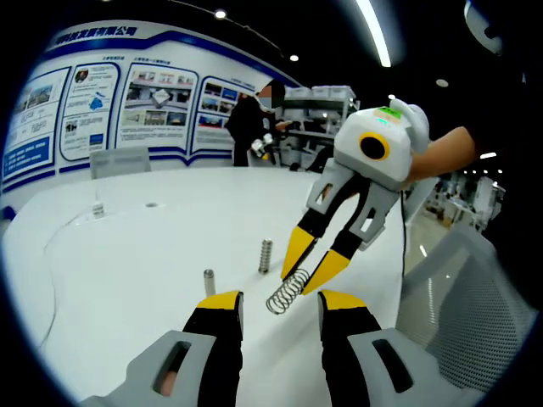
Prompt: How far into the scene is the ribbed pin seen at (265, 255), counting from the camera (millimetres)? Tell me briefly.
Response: The depth of the ribbed pin seen at (265, 255) is 256mm.

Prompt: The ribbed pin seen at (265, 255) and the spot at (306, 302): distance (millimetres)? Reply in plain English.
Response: Straight-line distance, the ribbed pin seen at (265, 255) to the spot at (306, 302): 91mm.

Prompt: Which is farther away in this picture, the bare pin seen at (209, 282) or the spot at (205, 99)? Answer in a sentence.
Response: Comparing the spot at (205, 99) and the bare pin seen at (209, 282), the more distant object is the spot at (205, 99).

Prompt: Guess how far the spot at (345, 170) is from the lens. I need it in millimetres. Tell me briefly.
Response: The spot at (345, 170) is at a depth of 172mm.

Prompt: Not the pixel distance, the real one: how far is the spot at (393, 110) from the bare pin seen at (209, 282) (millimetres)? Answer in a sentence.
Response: Between the spot at (393, 110) and the bare pin seen at (209, 282), the distance is 248mm.

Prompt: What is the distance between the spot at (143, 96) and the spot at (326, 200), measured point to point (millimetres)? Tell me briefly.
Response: Straight-line distance, the spot at (143, 96) to the spot at (326, 200): 2248mm.

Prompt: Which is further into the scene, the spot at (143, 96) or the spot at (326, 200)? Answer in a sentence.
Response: Of the spot at (143, 96) and the spot at (326, 200), the more distant from the viewpoint is the spot at (143, 96).

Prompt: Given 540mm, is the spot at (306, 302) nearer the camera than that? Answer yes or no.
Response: yes

